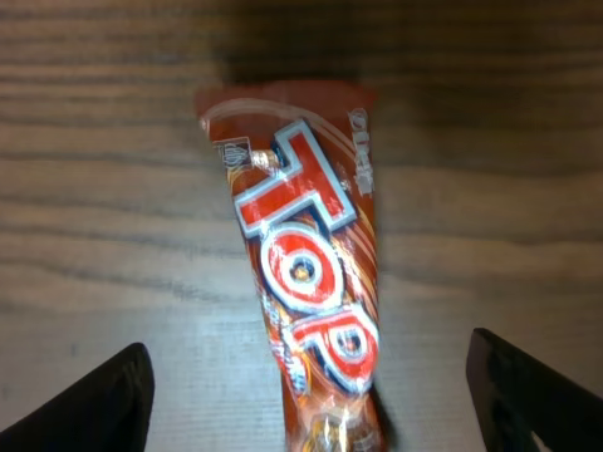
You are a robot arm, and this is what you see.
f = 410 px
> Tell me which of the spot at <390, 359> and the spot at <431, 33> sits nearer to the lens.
spot at <431, 33>
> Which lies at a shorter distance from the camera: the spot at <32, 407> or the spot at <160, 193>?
spot at <160, 193>
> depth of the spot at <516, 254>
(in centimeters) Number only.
15.4
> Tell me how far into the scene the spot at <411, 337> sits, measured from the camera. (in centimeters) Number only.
16.4
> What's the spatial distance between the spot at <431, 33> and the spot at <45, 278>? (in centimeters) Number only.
16.6
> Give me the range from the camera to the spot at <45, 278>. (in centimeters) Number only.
15.6
